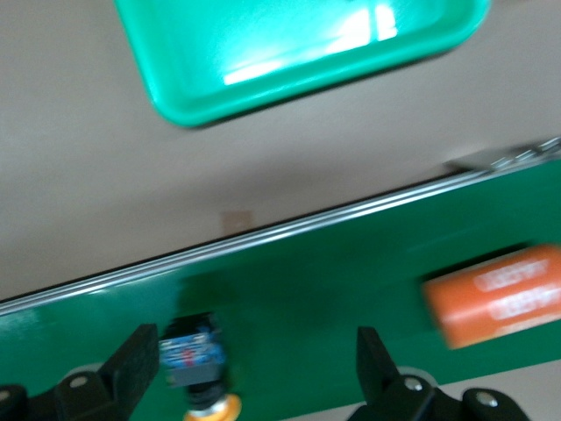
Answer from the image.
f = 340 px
Is the orange cylinder at (495, 296) set back farther from the camera than the spot at pixel (314, 17)? No.
What's the z-distance of the spot at pixel (232, 274) from the camera? Tell me briefly. Looks like 24.0 cm.
Does the spot at pixel (376, 107) lie beyond 52 cm of the camera? No.
How much distance separates the camera from the spot at pixel (490, 303)? Tell me briefly. About 21.0 cm.
